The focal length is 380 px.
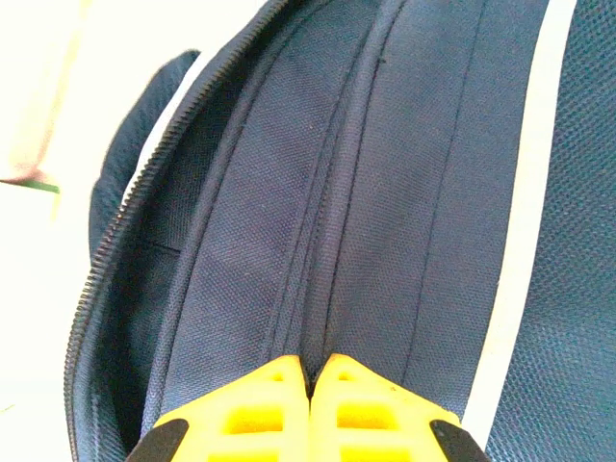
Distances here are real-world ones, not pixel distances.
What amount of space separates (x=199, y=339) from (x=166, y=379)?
0.049 ft

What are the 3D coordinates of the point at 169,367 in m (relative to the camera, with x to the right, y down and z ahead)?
(-0.039, 0.038, 0.107)

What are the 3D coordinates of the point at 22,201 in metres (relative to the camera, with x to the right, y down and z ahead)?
(-0.193, -0.023, 0.253)

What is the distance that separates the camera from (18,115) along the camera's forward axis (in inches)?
9.72

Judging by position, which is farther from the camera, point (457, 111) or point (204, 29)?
point (204, 29)

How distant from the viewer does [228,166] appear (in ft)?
0.36

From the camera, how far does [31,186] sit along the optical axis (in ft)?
0.83

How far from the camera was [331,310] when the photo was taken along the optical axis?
98mm

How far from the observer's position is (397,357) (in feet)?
0.34

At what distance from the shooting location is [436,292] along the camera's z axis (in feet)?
0.35

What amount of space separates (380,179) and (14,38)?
0.26 m

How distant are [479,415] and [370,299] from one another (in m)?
0.04

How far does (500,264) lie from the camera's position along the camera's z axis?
107 mm

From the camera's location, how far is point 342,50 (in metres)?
0.12

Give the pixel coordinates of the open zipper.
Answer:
(111, 250)

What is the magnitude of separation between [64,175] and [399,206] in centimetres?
23.9

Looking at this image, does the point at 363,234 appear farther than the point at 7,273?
No
